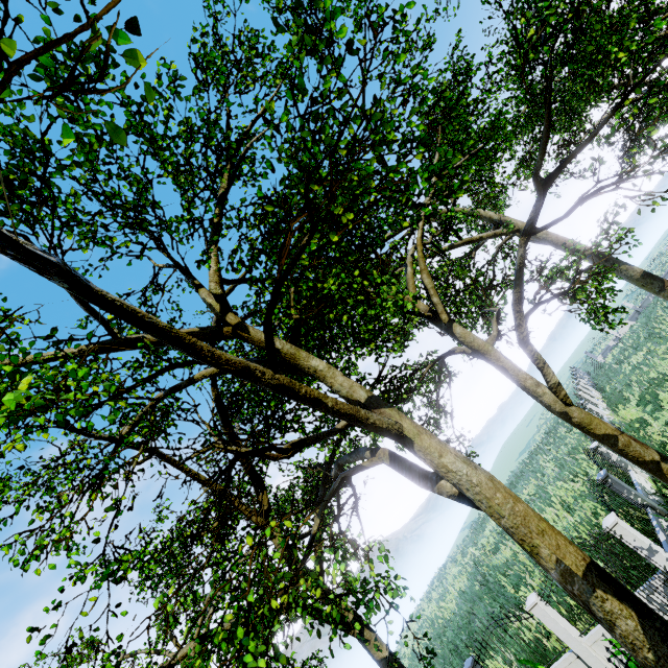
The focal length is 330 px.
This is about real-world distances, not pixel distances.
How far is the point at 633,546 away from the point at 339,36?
12.0 m

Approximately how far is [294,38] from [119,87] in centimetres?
297

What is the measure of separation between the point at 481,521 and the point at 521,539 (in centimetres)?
3995

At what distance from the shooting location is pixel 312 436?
6.23 metres

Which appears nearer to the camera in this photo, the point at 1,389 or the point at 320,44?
the point at 320,44

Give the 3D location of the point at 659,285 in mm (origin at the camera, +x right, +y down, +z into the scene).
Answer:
(19606, -2927, 20141)

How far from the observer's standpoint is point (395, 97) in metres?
6.23

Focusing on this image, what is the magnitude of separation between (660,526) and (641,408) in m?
13.1

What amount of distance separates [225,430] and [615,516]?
11604 mm

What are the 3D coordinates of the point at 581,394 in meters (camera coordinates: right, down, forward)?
(18.09, 4.38, 24.38)

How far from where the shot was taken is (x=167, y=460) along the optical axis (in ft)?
35.0

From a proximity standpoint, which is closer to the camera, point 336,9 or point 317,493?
point 336,9

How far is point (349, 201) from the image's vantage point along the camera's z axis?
5.32 metres

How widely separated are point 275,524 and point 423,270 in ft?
27.1

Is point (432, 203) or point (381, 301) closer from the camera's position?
point (432, 203)

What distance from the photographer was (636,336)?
100 feet

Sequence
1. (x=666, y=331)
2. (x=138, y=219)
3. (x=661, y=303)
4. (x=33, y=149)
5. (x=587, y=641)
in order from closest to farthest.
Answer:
(x=33, y=149)
(x=138, y=219)
(x=587, y=641)
(x=666, y=331)
(x=661, y=303)

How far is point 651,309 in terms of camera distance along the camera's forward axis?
33.2m

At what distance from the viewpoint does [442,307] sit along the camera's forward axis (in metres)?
10.1

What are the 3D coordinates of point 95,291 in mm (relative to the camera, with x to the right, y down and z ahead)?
(-2602, -461, 3645)

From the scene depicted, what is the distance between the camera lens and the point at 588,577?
13.6 ft

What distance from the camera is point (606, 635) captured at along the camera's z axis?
8.57m

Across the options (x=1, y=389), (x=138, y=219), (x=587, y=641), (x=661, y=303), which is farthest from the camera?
(x=661, y=303)
